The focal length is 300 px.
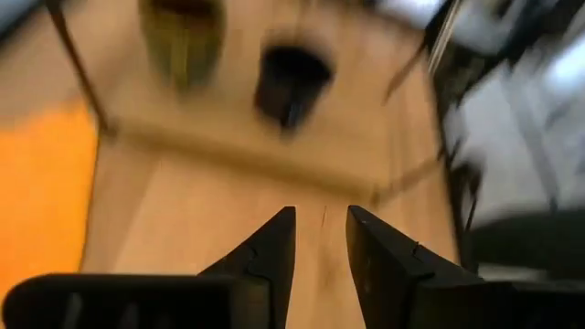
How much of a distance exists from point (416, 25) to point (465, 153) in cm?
44.8

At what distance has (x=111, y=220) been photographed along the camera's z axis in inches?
13.52

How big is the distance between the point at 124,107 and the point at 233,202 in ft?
0.606

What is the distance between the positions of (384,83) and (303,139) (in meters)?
0.308

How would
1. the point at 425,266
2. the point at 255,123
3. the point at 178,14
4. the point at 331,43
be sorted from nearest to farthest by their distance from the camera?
1. the point at 425,266
2. the point at 178,14
3. the point at 255,123
4. the point at 331,43

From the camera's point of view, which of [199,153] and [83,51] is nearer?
[199,153]

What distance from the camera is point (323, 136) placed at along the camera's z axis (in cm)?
45.2

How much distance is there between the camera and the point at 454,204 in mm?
527

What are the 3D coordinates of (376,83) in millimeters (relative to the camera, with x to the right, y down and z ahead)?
(173, -180, 631)

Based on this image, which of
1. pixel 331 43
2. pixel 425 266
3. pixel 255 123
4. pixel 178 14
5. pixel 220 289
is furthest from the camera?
pixel 331 43

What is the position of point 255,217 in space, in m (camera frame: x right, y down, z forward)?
(-0.053, 0.066, 0.400)

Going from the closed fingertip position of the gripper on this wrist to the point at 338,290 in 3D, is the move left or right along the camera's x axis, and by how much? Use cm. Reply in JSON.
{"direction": "right", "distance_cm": 4.7}

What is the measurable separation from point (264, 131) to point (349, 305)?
0.261m

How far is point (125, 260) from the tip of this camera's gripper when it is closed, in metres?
0.308

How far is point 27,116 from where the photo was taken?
1.220ft

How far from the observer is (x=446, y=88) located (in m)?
0.703

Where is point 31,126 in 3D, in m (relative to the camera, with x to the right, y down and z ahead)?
(-0.328, -0.052, 0.365)

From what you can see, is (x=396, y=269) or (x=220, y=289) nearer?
(x=220, y=289)

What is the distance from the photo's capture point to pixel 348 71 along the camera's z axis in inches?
24.47

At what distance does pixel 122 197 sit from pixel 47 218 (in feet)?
0.238

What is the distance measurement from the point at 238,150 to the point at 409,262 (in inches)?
13.85

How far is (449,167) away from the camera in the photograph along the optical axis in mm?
572

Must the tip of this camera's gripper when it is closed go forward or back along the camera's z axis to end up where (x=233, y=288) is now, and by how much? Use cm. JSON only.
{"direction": "back", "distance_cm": 7.4}

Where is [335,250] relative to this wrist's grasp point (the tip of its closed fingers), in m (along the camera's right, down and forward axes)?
(0.047, 0.097, 0.303)

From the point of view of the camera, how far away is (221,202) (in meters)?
0.396

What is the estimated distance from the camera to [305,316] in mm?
359

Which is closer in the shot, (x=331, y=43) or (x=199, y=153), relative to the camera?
(x=199, y=153)
